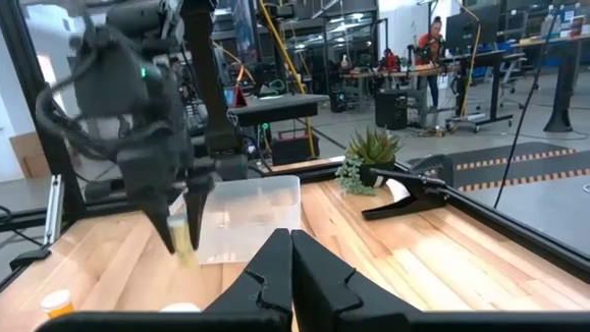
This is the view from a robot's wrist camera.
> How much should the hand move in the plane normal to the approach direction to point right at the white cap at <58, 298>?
left 22.1 centimeters and down 17.3 centimeters
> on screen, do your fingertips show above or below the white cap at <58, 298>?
above
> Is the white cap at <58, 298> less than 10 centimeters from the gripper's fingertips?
no
